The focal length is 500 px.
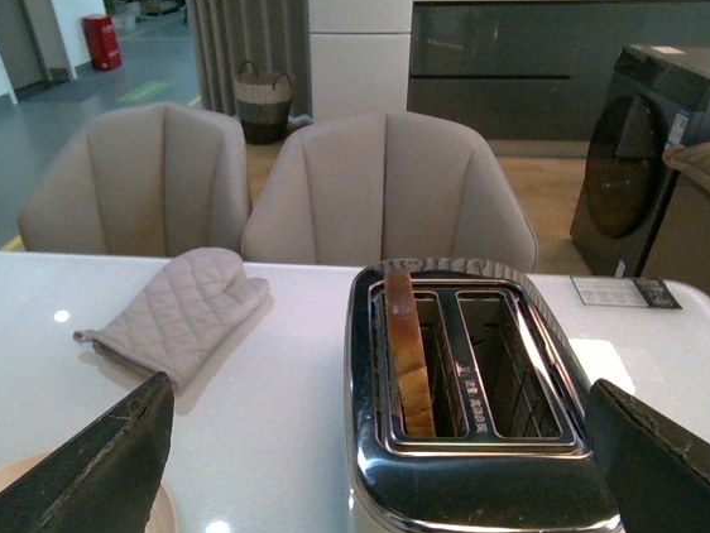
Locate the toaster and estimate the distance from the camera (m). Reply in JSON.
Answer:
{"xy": [475, 478], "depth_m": 0.259}

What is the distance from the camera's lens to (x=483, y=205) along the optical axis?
886 millimetres

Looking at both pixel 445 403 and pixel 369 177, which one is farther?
pixel 369 177

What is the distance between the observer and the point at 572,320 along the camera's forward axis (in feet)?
2.269

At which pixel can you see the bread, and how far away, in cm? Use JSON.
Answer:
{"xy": [406, 353], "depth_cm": 30.8}

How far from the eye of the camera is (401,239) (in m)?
0.933

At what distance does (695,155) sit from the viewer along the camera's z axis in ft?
4.948

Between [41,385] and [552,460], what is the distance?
55.8 centimetres

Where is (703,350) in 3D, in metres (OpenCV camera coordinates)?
(0.441, 0.107, 0.645)

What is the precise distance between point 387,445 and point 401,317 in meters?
0.081

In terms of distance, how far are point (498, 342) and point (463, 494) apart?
0.193 meters

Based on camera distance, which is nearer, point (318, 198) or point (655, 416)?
point (655, 416)

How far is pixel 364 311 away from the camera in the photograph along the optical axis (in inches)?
15.13

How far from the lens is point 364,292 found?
408 mm

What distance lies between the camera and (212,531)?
0.423m

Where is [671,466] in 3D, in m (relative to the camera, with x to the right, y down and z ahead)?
(0.049, 0.031, 0.077)

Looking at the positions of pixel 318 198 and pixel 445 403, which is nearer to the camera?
pixel 445 403

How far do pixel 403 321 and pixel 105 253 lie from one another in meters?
0.902

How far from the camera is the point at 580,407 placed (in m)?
0.304
